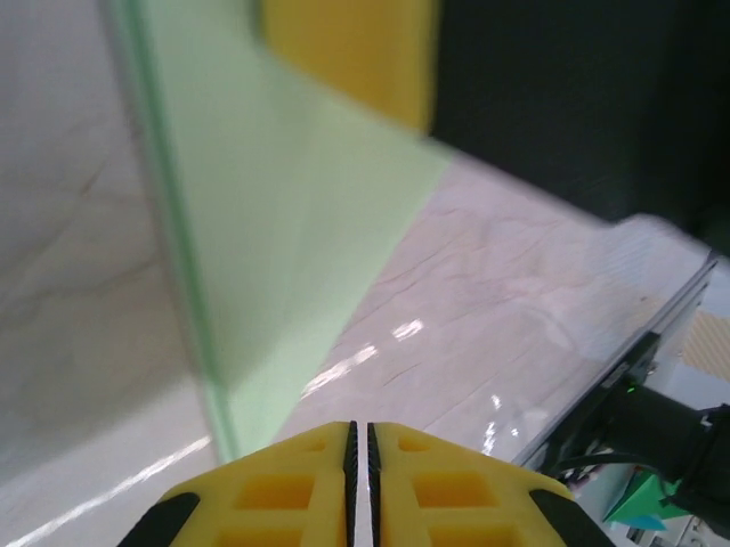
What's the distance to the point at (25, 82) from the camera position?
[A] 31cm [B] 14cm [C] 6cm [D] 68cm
[C] 6cm
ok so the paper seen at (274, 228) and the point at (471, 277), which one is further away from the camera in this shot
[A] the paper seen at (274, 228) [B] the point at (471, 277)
[B] the point at (471, 277)
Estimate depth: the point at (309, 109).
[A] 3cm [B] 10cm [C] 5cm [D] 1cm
[B] 10cm
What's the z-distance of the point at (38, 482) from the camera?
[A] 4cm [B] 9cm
[B] 9cm
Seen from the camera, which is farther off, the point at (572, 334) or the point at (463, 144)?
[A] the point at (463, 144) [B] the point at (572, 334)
[B] the point at (572, 334)
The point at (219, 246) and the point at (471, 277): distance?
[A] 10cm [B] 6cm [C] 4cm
[A] 10cm
